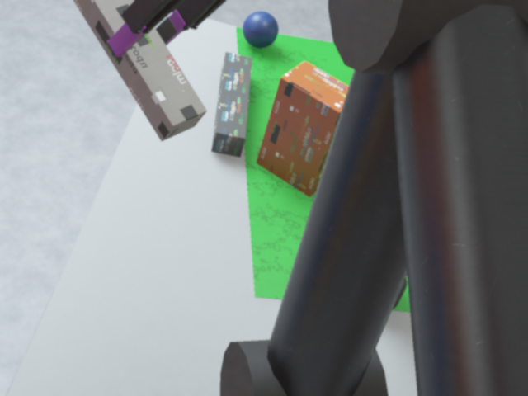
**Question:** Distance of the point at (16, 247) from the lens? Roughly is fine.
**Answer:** About 2.2 m.

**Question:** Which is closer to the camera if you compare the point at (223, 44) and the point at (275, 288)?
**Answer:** The point at (275, 288).

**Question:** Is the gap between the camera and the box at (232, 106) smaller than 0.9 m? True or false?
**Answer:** False.

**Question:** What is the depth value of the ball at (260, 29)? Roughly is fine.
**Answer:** About 1.4 m.

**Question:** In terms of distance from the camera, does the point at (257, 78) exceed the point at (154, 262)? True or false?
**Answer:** True.

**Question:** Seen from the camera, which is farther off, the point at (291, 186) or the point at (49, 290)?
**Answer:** The point at (49, 290).

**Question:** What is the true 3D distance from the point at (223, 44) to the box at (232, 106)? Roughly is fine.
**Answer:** About 0.2 m.

